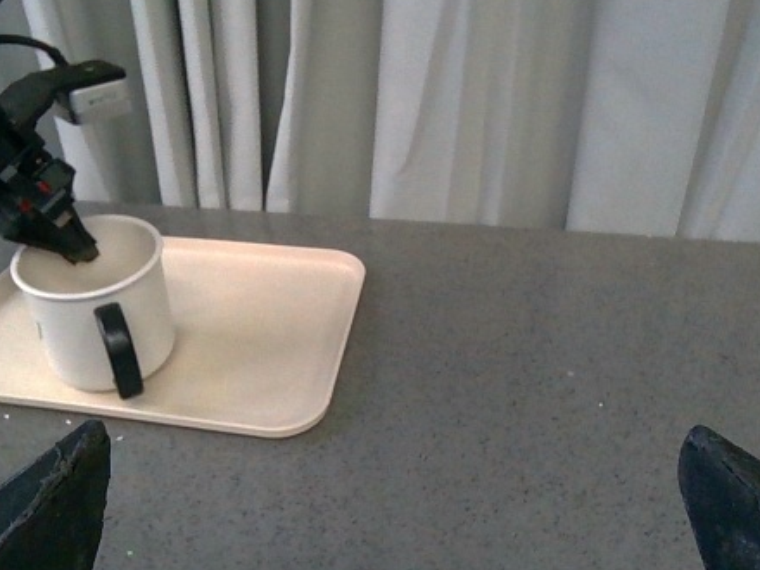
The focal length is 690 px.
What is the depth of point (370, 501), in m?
0.39
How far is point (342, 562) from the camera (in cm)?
35.5
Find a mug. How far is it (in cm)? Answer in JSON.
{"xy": [88, 299], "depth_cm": 41.3}
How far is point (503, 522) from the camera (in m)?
0.38
